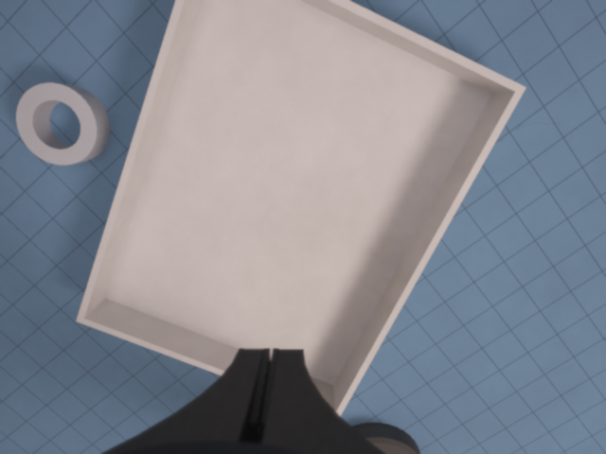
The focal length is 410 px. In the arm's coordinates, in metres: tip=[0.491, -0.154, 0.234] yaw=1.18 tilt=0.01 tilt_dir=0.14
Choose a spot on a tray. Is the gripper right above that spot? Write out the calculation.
Tray: pixel (289, 183)
Going straight down, the gripper lands at: (295, 204)
Gap right in the image: about -0.004 m
Gap up in the image: about 0.016 m
Image right, in the arm's axes = (cos(yaw), sin(yaw)) = (cos(1.18), sin(1.18)) = (0.381, 0.925)
Image up, in the arm's axes = (-sin(yaw), cos(yaw)) = (-0.925, 0.381)
Move = gap right * image right + gap up * image up = -0.004 * (0.381, 0.925) + 0.016 * (-0.925, 0.381) = (-0.016, 0.002) m
Target = tip + move = (0.491, -0.154) + (-0.016, 0.002) = (0.475, -0.152) m
Distance to move = sqrt((-0.016)^2 + 0.002^2) = 0.016 m
Lined up (within 0.02 m)? 0.016 < 0.02, so yes
